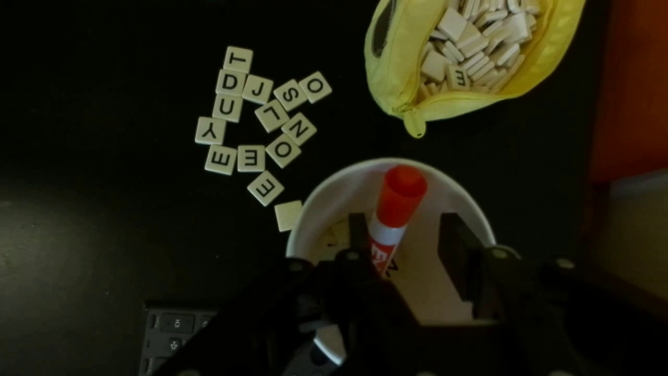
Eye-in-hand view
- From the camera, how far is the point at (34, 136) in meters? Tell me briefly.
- Roughly 0.258 m from the viewpoint.
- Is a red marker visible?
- Yes
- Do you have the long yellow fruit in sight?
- No
